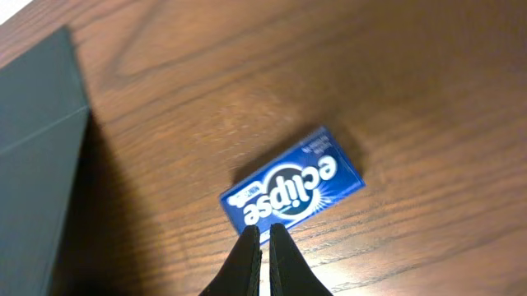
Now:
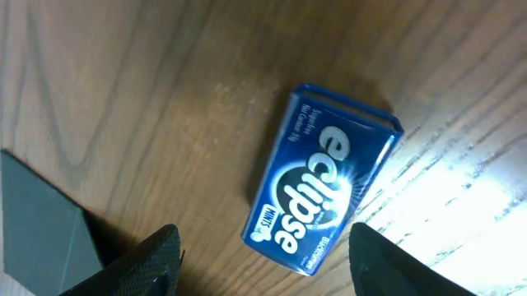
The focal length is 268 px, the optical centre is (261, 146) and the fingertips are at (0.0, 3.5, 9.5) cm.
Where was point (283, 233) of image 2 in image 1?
[253, 208]
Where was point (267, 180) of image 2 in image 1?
[270, 166]
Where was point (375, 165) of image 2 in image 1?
[341, 193]
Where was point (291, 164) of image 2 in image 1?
[293, 165]
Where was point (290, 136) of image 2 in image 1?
[304, 147]
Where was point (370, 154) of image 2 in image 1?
[342, 185]
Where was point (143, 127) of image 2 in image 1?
[200, 86]
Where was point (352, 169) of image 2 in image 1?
[326, 188]
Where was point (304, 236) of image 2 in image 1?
[266, 216]
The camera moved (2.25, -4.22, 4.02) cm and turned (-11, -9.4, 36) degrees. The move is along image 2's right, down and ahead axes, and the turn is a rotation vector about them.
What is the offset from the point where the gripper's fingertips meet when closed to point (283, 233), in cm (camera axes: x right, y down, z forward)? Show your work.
Match in image 1: (253, 208)
Lens distortion: small
Without the rotation = (253, 208) rotated by (11, 9.4, -36) degrees = (316, 139)
Shift in y = 139 - 233 = -94 px
Pixels from centre = 139 - 146 = -7 px
Depth = (focal length * move down - pixels from centre * move ahead) / shift = (268 * (-4.22) - (-7) * 4.02) / (-94) = (-1130.96 - (-28.14)) / (-94) = -1102.82 / (-94) = 11.7 cm
Right of the camera = (x - centre x) * depth / focal length = (283 - 261) * 11.7 / 268 = 1.0 cm
Down from the camera = (y - centre y) * depth / focal length = (233 - 146) * 11.7 / 268 = 3.8 cm
Offset = (right, down, depth) - fingertips = (1.0, 3.8, 11.7) - (0.0, 3.5, 9.5) = (1.0, 0.3, 2.2) cm
If I closed now, would that point be between the fingertips? no
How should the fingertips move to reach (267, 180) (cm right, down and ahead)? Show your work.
Match in image 1: (270, 166)
Lens distortion: small
Without the rotation = (270, 166) rotated by (11, 9.4, -36) degrees = (307, 94)
Shift in y = 94 - 180 = -86 px
Pixels from centre = 94 - 146 = -52 px
Depth = (focal length * move down - pixels from centre * move ahead) / shift = (268 * (-4.22) - (-52) * 4.02) / (-86) = (-1130.96 - (-209.04)) / (-86) = -921.92 / (-86) = 10.7 cm
Right of the camera = (x - centre x) * depth / focal length = (267 - 261) * 10.7 / 268 = 0.2 cm
Down from the camera = (y - centre y) * depth / focal length = (180 - 146) * 10.7 / 268 = 1.4 cm
Offset = (right, down, depth) - fingertips = (0.2, 1.4, 10.7) - (0.0, 3.5, 9.5) = (0.2, -2.1, 1.2) cm
If I closed now, would that point be between the fingertips? no
